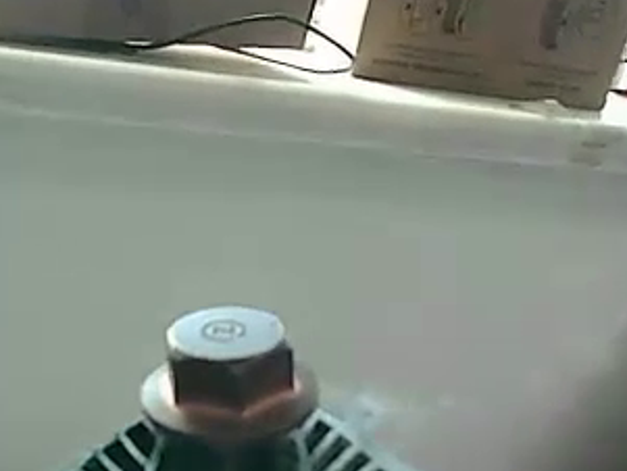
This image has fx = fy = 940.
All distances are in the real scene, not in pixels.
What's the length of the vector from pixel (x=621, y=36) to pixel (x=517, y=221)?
~14.2 cm
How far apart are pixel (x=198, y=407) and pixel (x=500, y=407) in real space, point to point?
It's about 56.0 cm.
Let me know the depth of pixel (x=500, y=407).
The camera is 63.8 cm from pixel (x=500, y=407).
